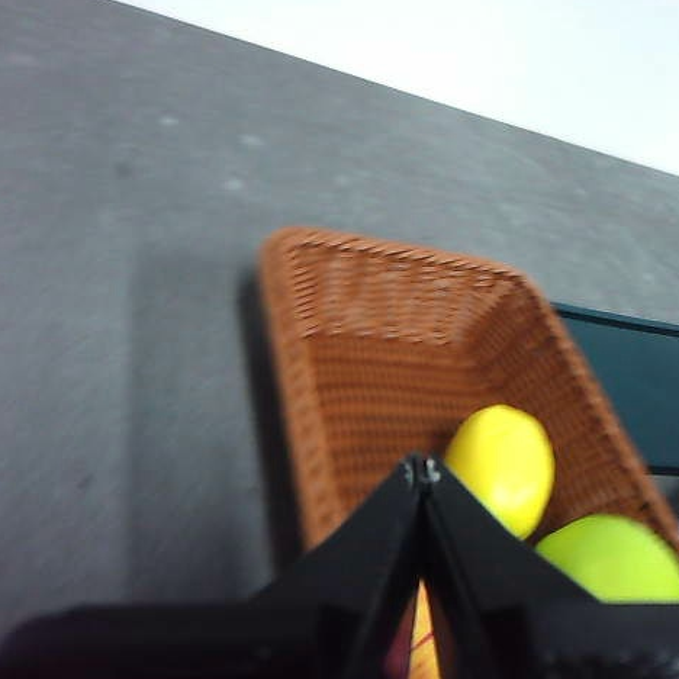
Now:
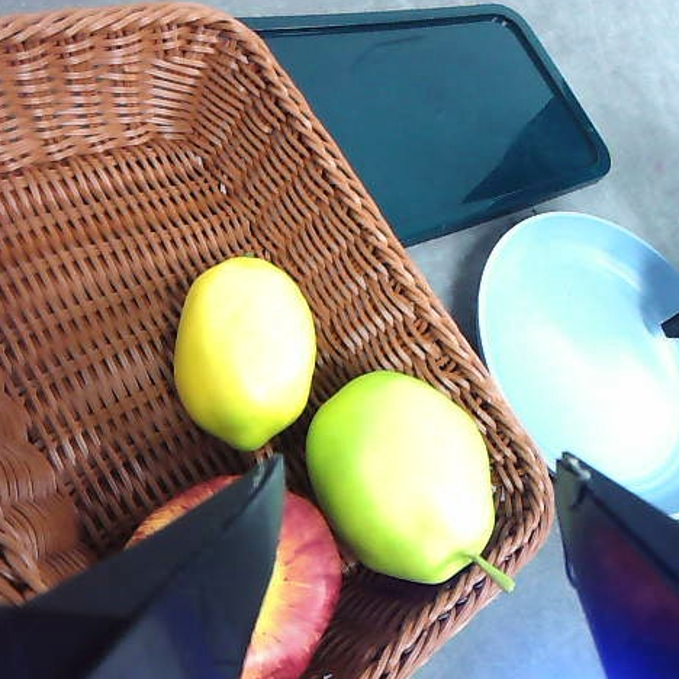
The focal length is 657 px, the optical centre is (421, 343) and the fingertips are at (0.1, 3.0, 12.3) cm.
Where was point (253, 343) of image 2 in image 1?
[509, 459]
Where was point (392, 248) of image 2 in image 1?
[620, 437]
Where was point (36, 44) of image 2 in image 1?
[409, 261]
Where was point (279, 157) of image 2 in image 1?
[538, 365]
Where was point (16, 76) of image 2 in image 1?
[389, 276]
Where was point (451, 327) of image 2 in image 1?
[664, 509]
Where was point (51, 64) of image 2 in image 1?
[411, 275]
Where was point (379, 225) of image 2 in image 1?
[611, 418]
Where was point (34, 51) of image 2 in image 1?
[405, 265]
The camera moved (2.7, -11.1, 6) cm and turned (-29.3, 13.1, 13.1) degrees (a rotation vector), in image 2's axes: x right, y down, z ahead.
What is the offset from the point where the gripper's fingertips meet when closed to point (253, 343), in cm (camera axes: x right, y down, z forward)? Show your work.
Match in image 1: (509, 459)
Lens distortion: small
Without the rotation = (509, 459) rotated by (29.3, -13.1, -13.1) degrees = (341, 108)
Shift in y = 108 - 343 = -235 px
Pixels from centre = 108 - 343 = -235 px
Depth = (focal length · move down - pixels from centre · move ahead) / shift = (657 · (-11.1) - (-235) · 6) / (-235) = (-7292.7 - (-1410)) / (-235) = -5882.7 / (-235) = 25.0 cm
Right of the camera = (x - centre x) · depth / focal length = (253 - 421) · 25.0 / 657 = -6.4 cm
Down from the camera = (y - centre y) · depth / focal length = (343 - 343) · 25.0 / 657 = 0.0 cm
Offset = (right, down, depth) - fingertips = (-6.4, 0.0, 25.0) - (0.1, 3.0, 12.3) = (-6.5, -3.0, 12.7) cm
Between the fingers? no
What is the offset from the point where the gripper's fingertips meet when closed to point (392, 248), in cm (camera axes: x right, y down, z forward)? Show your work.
Match in image 1: (620, 437)
Lens distortion: small
Without the rotation = (620, 437) rotated by (29.3, -13.1, -13.1) degrees = (447, 60)
Shift in y = 60 - 248 = -188 px
Pixels from centre = 60 - 343 = -283 px
Depth = (focal length · move down - pixels from centre · move ahead) / shift = (657 · (-11.1) - (-283) · 6) / (-188) = (-7292.7 - (-1698)) / (-188) = -5594.7 / (-188) = 29.8 cm
Right of the camera = (x - centre x) · depth / focal length = (392 - 421) · 29.8 / 657 = -1.3 cm
Down from the camera = (y - centre y) · depth / focal length = (248 - 343) · 29.8 / 657 = -4.3 cm
Offset = (right, down, depth) - fingertips = (-1.3, -4.3, 29.8) - (0.1, 3.0, 12.3) = (-1.4, -7.3, 17.5) cm
Between the fingers? no
